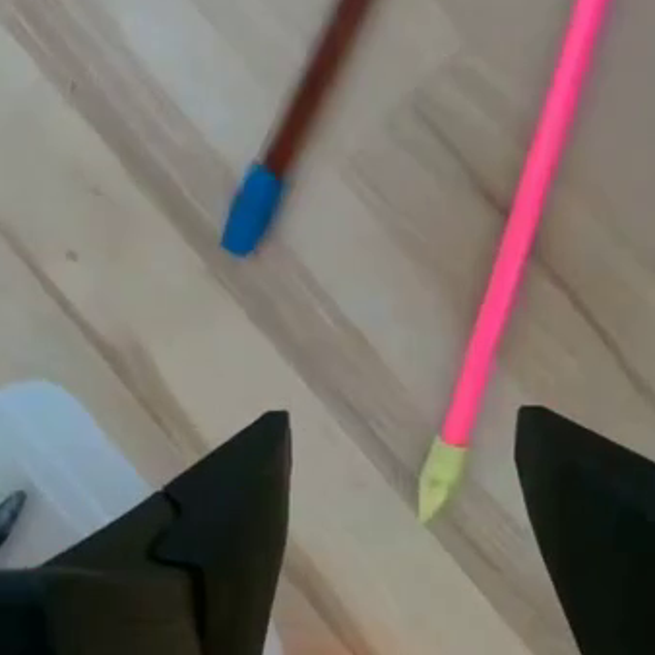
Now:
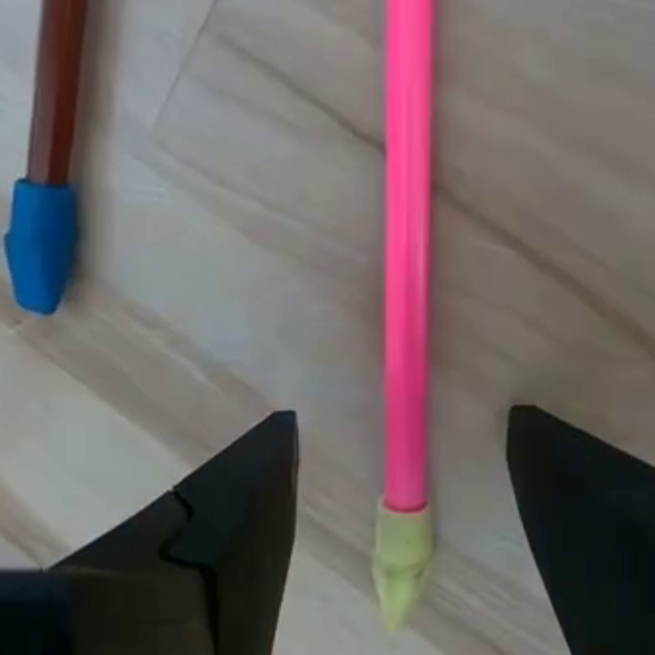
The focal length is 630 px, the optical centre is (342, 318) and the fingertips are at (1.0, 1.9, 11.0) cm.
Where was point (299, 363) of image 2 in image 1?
[405, 332]
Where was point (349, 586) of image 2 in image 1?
[389, 487]
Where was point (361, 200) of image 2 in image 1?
[476, 239]
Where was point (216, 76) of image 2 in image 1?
[404, 133]
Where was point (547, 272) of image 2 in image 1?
[584, 318]
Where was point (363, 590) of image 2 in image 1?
[400, 492]
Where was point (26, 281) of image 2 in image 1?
[236, 232]
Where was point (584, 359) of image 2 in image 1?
[593, 378]
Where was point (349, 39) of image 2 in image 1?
[498, 137]
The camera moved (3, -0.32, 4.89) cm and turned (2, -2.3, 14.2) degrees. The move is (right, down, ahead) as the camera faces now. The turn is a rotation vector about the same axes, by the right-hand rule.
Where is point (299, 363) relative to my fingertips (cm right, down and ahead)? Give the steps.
Same point in image 1: (405, 332)
Lens distortion: small
Corrected for the turn = (405, 332) rotated by (-2, 2.3, -14.2) degrees = (435, 335)
Disparity in x = 435 - 299 = 136 px
Pixels from centre = 435 - 342 = 93 px
Depth = (focal length * move right - pixels from centre * move ahead) / disparity = (630 * 3 - 93 * 4.89) / 136 = (1890 - 454.77) / 136 = 1435.23 / 136 = 10.6 cm
Right of the camera = (x - centre x) * depth / focal length = (299 - 342) * 10.6 / 630 = -0.7 cm
Down from the camera = (y - centre y) * depth / focal length = (363 - 318) * 10.6 / 630 = 0.8 cm
Offset = (right, down, depth) - fingertips = (-0.7, 0.8, 10.6) - (1.0, 1.9, 11.0) = (-1.7, -1.1, -0.4) cm
Between the fingers? maybe
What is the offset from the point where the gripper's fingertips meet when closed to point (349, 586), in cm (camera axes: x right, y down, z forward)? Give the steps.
Same point in image 1: (389, 487)
Lens distortion: small
Corrected for the turn = (389, 487) rotated by (-2, 2.3, -14.2) degrees = (458, 491)
Disparity in x = 458 - 349 = 109 px
Pixels from centre = 458 - 342 = 116 px
Depth = (focal length * move right - pixels from centre * move ahead) / disparity = (630 * 3 - 116 * 4.89) / 109 = (1890 - 567.24) / 109 = 1322.76 / 109 = 12.1 cm
Right of the camera = (x - centre x) * depth / focal length = (349 - 342) * 12.1 / 630 = 0.1 cm
Down from the camera = (y - centre y) * depth / focal length = (586 - 318) * 12.1 / 630 = 5.1 cm
Offset = (right, down, depth) - fingertips = (0.1, 5.1, 12.1) - (1.0, 1.9, 11.0) = (-0.9, 3.2, 1.1) cm
Between the fingers? no
